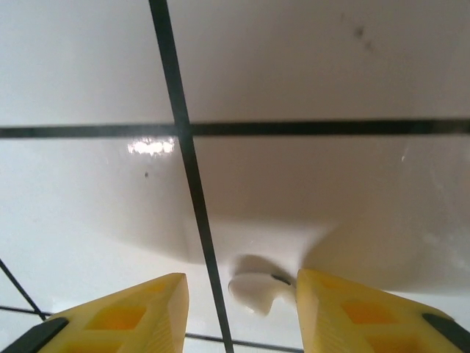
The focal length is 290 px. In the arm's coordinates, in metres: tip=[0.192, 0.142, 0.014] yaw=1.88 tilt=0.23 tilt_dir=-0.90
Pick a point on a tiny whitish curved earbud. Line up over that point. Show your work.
Tiny whitish curved earbud: pixel (252, 288)
Where the gripper would land: (244, 274)
Gap right in the picture ~ 0.003 m
Gap up in the picture ~ -0.004 m
Picture right, in the arm's axes = (cos(yaw), sin(yaw)) = (cos(1.88), sin(1.88)) = (-0.304, 0.953)
Picture up, in the arm's axes = (-sin(yaw), cos(yaw)) = (-0.953, -0.304)
Move = gap right * picture right + gap up * picture up = 0.003 * (-0.304, 0.953) + (-0.004) * (-0.953, -0.304) = (0.003, 0.004) m
Target = tip + move = (0.192, 0.142) + (0.003, 0.004) = (0.195, 0.146) m
Length of the move = sqrt(0.003**2 + 0.004**2) = 0.005 m
Lined up before moving (within 0.02 m)? 0.005 < 0.02, so yes
